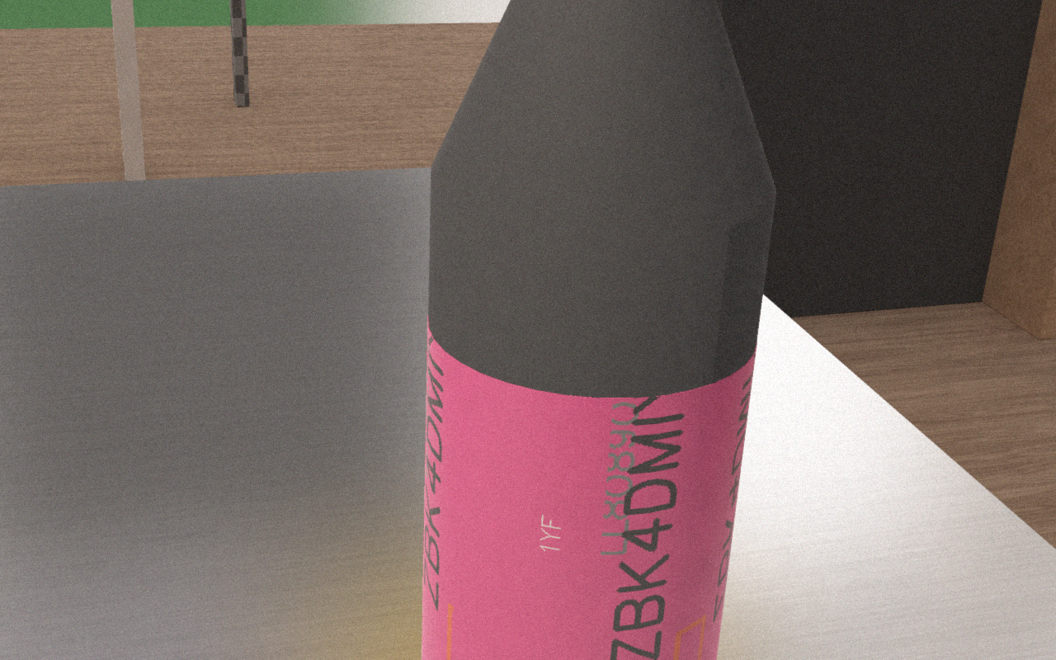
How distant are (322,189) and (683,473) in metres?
0.602

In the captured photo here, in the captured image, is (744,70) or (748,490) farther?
(744,70)

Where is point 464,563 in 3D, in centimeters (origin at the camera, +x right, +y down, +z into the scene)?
(-1.4, 5.3, 30.8)

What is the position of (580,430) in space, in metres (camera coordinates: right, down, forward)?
(0.011, 0.021, 0.281)

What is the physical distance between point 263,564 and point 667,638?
210mm

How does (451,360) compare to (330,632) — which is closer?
(451,360)

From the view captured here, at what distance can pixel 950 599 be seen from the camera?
478 mm

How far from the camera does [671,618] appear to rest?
308mm

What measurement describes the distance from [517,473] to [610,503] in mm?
21

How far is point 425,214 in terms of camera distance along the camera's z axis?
82.4 cm

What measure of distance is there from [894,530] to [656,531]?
252 mm

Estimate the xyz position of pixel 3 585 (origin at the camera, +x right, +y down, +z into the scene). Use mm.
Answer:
(-179, 87, 460)

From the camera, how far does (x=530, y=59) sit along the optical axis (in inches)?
10.58

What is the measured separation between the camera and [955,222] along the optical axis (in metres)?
2.570

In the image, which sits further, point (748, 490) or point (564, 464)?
point (748, 490)

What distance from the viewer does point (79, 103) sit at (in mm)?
3680

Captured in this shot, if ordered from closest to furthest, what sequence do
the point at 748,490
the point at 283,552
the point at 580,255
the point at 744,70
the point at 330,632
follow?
the point at 580,255 < the point at 330,632 < the point at 283,552 < the point at 748,490 < the point at 744,70

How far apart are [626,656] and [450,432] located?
0.214 ft

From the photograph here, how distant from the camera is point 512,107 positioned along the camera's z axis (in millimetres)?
270

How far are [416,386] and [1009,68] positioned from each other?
213.4cm

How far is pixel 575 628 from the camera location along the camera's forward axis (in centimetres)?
30.2

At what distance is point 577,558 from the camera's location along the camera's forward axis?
11.58 inches

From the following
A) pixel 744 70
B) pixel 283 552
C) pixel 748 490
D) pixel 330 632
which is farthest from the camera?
pixel 744 70
